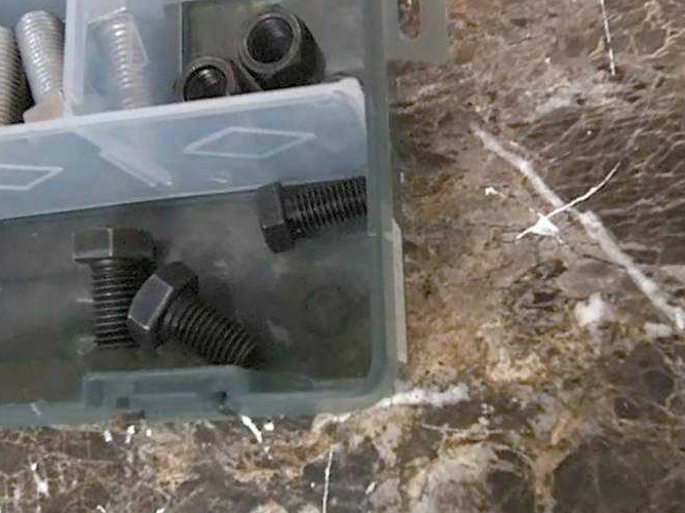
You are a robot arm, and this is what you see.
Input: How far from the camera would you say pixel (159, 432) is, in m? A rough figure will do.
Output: 0.22
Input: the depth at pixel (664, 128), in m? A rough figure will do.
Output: 0.19
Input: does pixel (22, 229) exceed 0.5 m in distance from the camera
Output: no
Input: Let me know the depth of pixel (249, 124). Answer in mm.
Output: 173
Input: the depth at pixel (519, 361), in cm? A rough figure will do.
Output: 19
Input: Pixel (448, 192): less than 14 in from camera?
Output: yes
